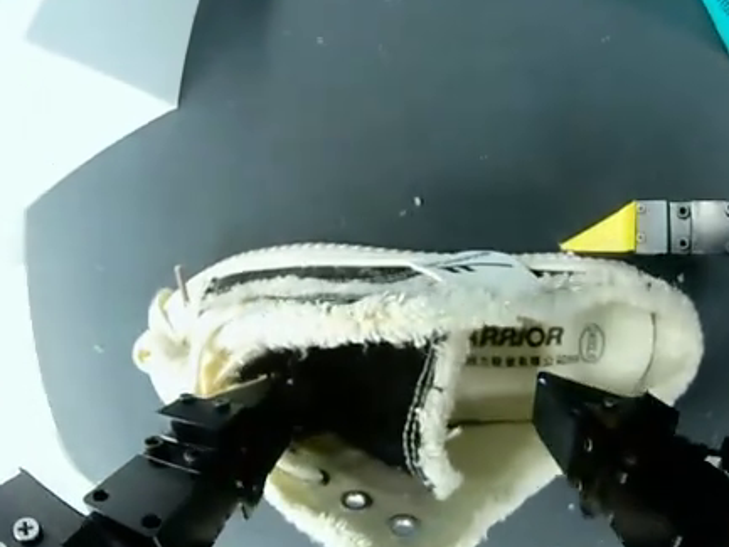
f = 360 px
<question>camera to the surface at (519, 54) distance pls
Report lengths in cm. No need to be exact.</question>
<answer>~15 cm</answer>
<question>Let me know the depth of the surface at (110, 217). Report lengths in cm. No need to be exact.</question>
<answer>~25 cm</answer>
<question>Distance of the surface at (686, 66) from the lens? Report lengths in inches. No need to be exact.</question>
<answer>~5 in</answer>
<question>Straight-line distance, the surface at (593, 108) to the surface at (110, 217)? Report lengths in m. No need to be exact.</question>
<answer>~0.35 m</answer>
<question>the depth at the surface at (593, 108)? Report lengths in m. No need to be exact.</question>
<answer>~0.14 m</answer>
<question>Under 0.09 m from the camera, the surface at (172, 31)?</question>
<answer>no</answer>
